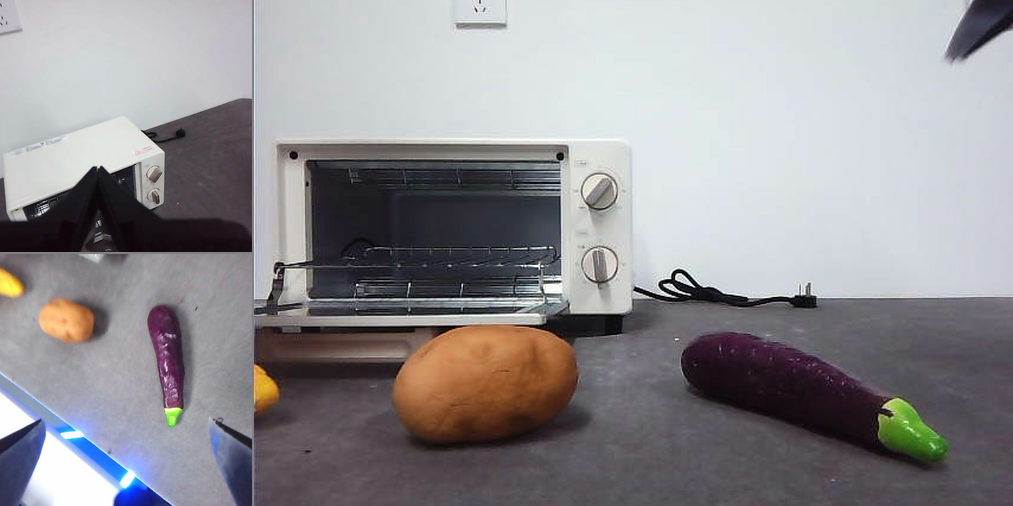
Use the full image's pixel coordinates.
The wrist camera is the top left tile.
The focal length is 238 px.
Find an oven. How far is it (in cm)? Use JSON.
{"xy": [83, 163], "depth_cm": 54.6}
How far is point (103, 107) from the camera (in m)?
0.88
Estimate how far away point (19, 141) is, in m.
0.83
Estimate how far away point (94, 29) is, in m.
0.74
